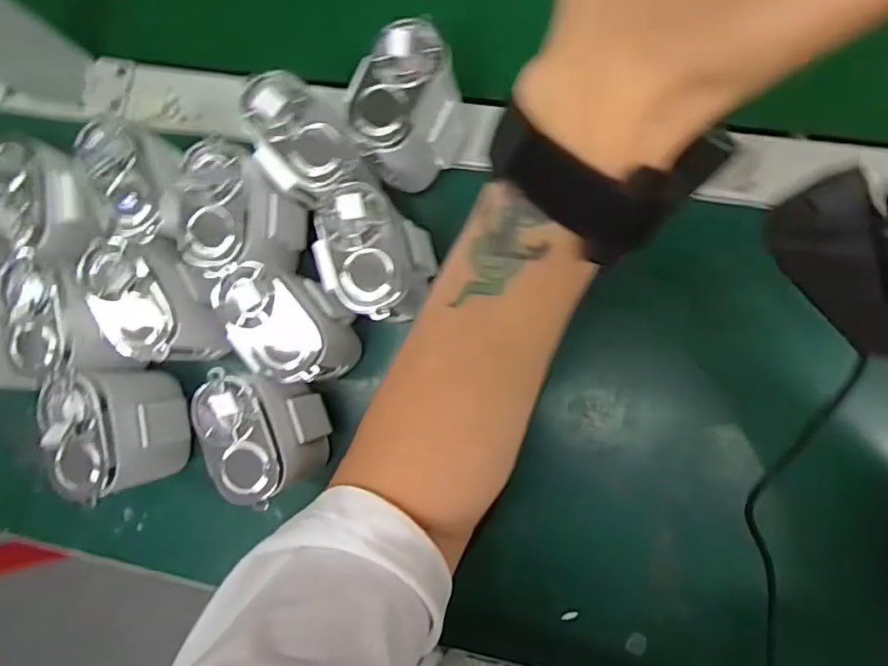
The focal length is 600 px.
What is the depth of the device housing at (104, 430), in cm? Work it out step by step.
Opposite edges: (39, 437), (191, 437)
Physical size ~ 8.9 cm
Size in pixels = 191 - 39 = 152 px
Depth = focal length * physical size / size in pixels = 600 * 8.9 / 152 = 35.1 cm
